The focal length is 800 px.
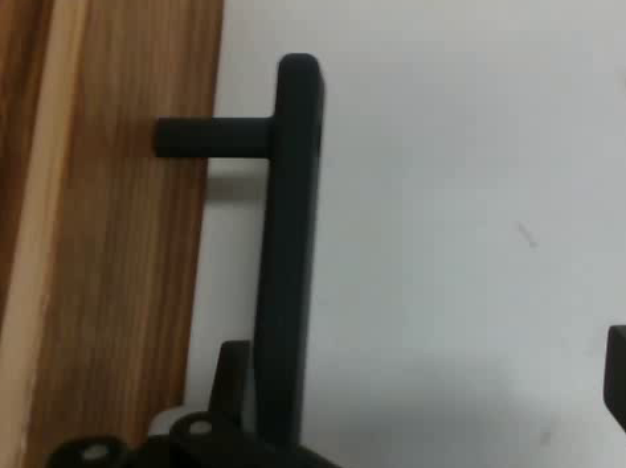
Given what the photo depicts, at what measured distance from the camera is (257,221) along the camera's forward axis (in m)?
0.276

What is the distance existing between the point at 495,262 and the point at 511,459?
0.062 meters

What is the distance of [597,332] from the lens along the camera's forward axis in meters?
0.249

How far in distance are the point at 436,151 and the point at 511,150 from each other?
0.025 m

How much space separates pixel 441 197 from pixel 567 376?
2.75 inches

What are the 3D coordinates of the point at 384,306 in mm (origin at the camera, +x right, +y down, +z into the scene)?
(24, 24, 263)

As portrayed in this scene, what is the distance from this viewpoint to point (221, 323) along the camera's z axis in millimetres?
264

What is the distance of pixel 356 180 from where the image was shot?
278 mm

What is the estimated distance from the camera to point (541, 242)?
0.260 m

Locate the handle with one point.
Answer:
(287,251)

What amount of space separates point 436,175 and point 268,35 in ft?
0.277

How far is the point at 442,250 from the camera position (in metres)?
0.265

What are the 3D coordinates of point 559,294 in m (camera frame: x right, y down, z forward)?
(0.077, 0.019, 0.254)

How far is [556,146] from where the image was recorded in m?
0.269

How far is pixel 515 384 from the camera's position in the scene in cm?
24.8
